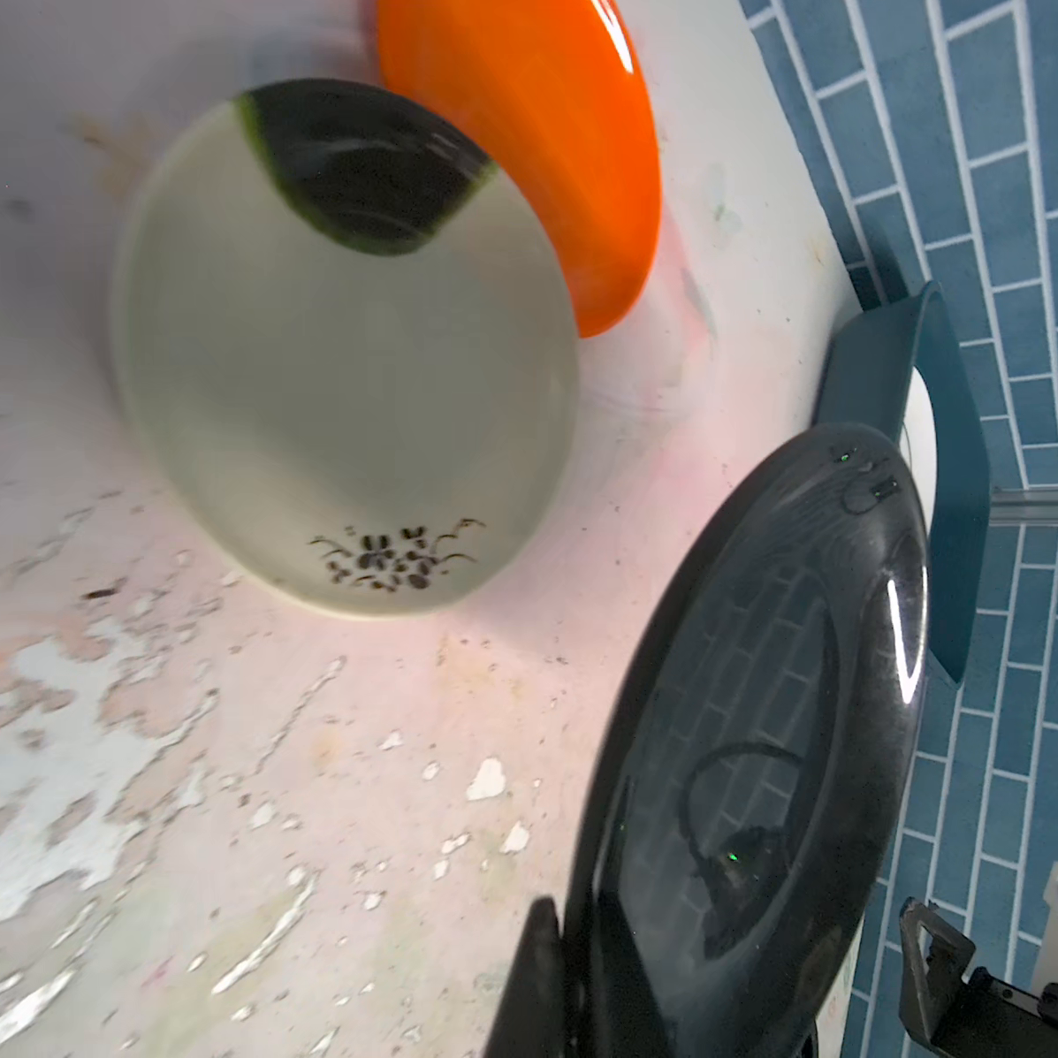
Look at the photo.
The true width of the cream round plate located at (342, 319) is 0.145 m.
When the orange plate located at (525, 69) and the cream round plate located at (342, 319) are compared by distance to the camera, the closer is the cream round plate.
